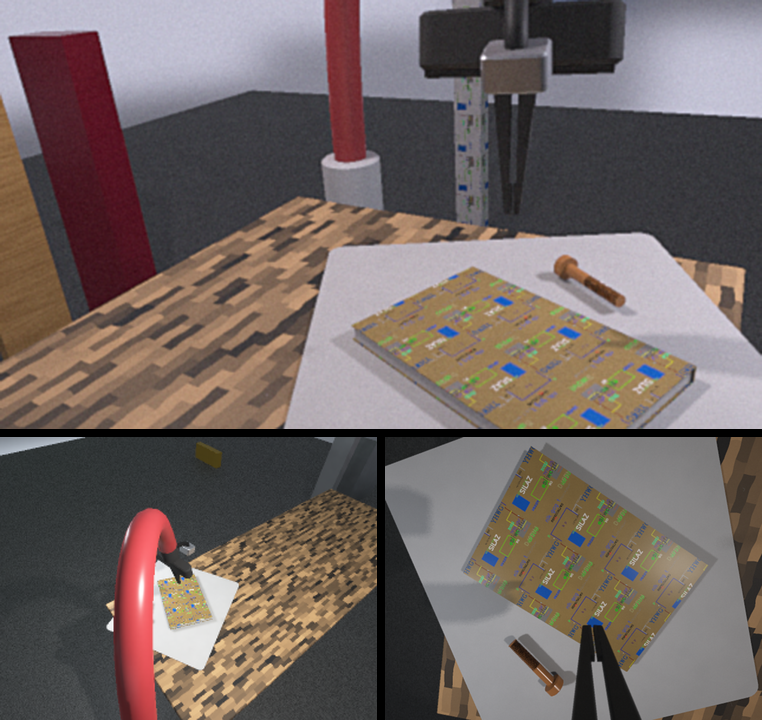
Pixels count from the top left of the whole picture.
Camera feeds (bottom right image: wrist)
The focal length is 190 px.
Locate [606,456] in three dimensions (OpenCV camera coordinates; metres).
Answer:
(0.034, -0.127, 0.198)

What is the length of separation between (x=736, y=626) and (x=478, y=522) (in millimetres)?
322

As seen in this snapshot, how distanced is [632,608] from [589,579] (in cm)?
5.7

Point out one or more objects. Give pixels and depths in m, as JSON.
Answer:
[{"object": "book", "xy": [581, 559], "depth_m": 0.202}, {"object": "bolt", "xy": [538, 669], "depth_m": 0.222}]

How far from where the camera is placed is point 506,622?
23.1cm

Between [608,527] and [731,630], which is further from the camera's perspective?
[731,630]

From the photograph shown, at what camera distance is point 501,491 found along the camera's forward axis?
0.207m

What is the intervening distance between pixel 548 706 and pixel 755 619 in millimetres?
276

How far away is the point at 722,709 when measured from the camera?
0.246m

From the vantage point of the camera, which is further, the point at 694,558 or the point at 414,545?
the point at 414,545

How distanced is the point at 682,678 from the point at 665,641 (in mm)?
56

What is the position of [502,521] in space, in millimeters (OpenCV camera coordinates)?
(-74, -59, 198)

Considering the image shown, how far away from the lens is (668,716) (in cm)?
25.0

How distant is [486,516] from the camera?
0.693 feet

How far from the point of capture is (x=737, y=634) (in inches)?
8.90

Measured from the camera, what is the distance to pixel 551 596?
209 millimetres

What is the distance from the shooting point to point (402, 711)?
129.6 centimetres

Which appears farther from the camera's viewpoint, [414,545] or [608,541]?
[414,545]
